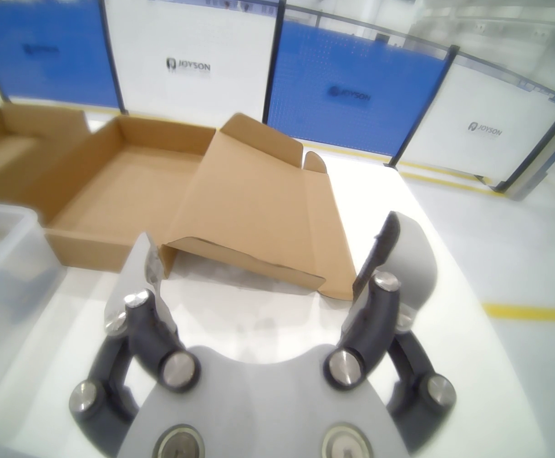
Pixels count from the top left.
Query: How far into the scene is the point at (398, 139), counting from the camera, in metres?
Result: ~2.348 metres
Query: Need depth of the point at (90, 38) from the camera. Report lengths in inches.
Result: ~66.2 inches
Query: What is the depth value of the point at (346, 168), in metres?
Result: ~0.566 metres
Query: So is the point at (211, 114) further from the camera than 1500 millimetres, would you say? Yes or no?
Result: Yes
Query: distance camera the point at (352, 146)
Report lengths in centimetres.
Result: ~243.0 centimetres
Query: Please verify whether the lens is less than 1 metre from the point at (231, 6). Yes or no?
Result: No
